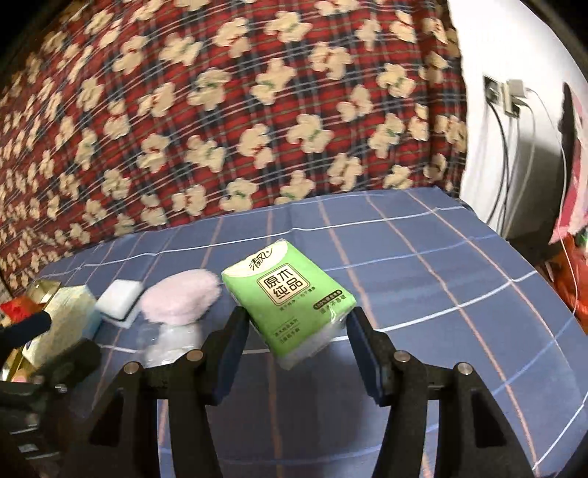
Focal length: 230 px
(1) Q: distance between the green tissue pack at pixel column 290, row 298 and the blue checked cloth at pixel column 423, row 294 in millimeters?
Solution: around 151 millimetres
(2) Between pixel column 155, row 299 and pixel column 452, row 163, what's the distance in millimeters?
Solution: around 536 millimetres
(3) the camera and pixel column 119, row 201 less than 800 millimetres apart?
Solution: yes
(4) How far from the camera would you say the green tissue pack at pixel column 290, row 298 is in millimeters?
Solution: around 113 millimetres
